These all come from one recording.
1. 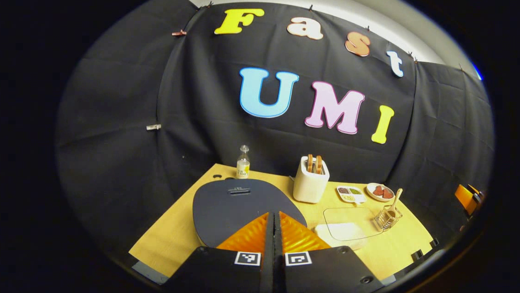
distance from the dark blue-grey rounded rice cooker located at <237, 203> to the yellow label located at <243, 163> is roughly 16.1 inches
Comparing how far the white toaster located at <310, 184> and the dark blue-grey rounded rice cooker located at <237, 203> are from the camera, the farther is the white toaster.
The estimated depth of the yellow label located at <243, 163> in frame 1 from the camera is 27.3 inches.
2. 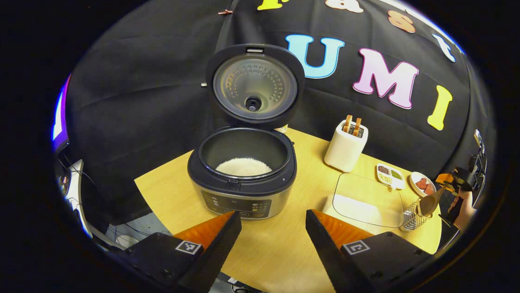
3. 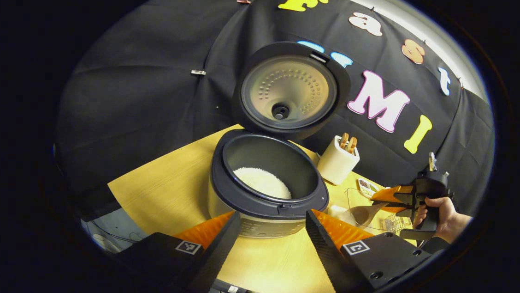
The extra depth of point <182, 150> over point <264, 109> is 4.9 inches.
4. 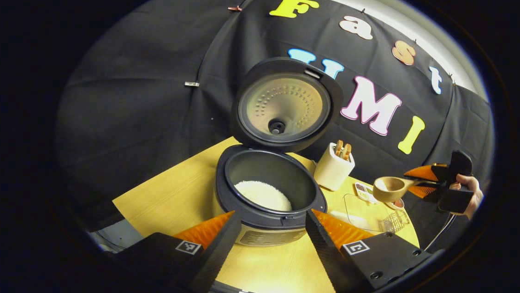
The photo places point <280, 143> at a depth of 14.7 inches.
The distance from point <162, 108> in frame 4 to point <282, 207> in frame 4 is 32.3 inches.
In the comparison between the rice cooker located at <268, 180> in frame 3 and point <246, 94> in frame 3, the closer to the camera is point <246, 94> in frame 3.
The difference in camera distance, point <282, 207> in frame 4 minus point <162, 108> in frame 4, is -13.8 inches.
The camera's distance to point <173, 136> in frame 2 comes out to 34.0 inches.
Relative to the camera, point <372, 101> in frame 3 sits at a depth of 23.6 inches.
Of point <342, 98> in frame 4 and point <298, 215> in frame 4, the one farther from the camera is point <342, 98> in frame 4.
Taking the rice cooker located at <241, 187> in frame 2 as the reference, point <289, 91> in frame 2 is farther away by 3.3 inches.
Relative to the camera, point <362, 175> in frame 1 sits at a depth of 32.7 inches.
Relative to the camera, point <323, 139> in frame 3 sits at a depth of 30.1 inches.
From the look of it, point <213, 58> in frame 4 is 30.4 inches from the camera.
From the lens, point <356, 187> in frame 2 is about 16.1 inches away.
